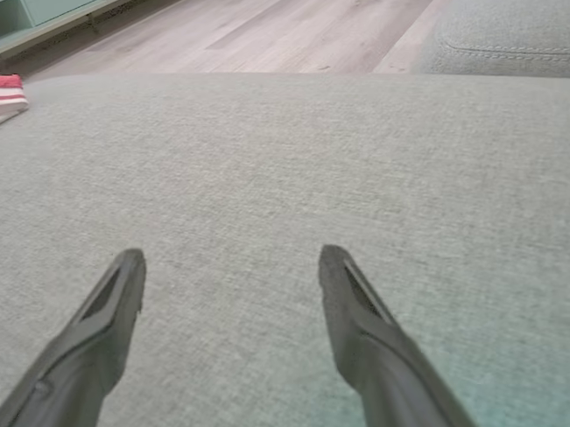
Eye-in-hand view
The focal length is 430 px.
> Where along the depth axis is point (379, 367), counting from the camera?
about 8cm
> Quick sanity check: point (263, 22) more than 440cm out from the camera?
nope
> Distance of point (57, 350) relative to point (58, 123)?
about 30cm
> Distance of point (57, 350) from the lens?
about 7cm
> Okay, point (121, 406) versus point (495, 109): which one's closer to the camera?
point (121, 406)
